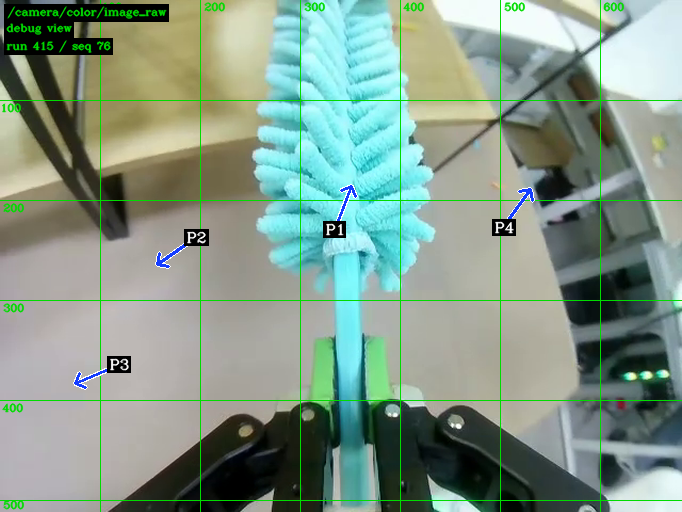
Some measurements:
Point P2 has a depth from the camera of 39 centimetres.
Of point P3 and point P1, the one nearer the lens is point P1.
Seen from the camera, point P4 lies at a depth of 177 centimetres.
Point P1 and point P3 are 38 centimetres apart.
